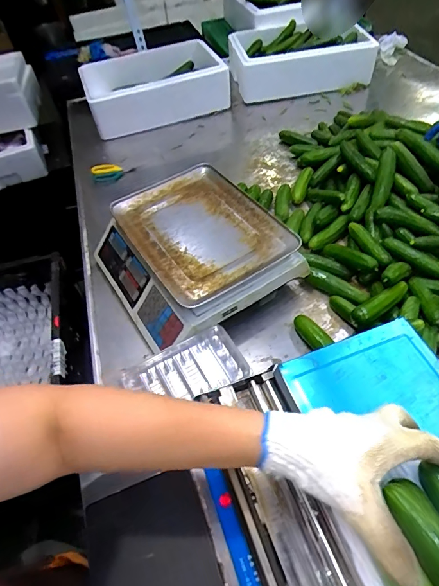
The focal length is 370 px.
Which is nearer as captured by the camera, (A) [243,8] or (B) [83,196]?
(B) [83,196]

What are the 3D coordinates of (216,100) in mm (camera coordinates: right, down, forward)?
(-8, -559, 1085)

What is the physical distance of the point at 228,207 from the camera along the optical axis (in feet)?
2.356

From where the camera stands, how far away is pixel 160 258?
65.1 cm

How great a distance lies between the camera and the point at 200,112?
111.3cm

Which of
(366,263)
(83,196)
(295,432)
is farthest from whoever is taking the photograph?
(83,196)

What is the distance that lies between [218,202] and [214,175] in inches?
2.58

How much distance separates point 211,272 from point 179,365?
0.162 m

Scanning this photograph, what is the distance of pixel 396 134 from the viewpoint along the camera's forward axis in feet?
2.711

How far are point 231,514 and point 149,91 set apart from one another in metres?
1.007

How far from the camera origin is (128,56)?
1.110m

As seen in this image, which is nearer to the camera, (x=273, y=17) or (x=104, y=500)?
(x=104, y=500)

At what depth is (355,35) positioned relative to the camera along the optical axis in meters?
1.101

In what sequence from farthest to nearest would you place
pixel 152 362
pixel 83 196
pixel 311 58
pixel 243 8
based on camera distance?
pixel 243 8 → pixel 311 58 → pixel 83 196 → pixel 152 362

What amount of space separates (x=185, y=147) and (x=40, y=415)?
38.19 inches

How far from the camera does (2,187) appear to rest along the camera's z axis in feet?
4.683

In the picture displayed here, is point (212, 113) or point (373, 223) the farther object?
point (212, 113)

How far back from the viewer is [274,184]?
0.912m

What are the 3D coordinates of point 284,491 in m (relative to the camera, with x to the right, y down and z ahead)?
(0.066, 0.200, 0.377)

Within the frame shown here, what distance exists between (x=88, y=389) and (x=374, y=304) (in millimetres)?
466

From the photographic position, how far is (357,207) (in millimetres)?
774

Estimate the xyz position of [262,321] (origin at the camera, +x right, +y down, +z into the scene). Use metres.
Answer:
(0.079, 0.052, 0.681)

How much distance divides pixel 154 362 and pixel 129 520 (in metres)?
0.218
